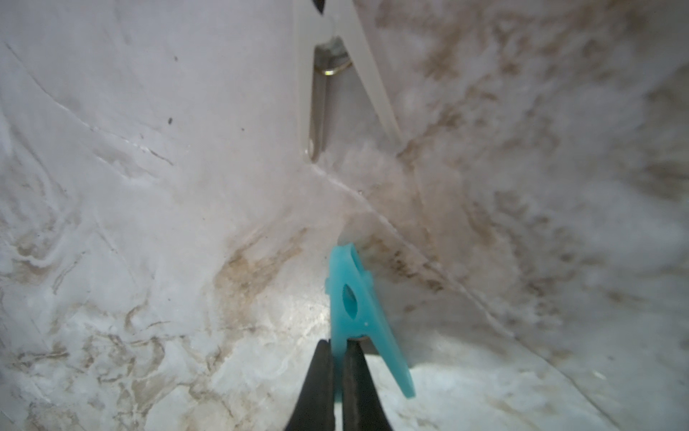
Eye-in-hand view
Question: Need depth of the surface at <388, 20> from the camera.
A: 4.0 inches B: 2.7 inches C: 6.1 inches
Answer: B

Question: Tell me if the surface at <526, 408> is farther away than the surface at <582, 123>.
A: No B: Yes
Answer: B

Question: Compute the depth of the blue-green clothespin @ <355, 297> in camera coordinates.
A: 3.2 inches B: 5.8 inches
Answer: A

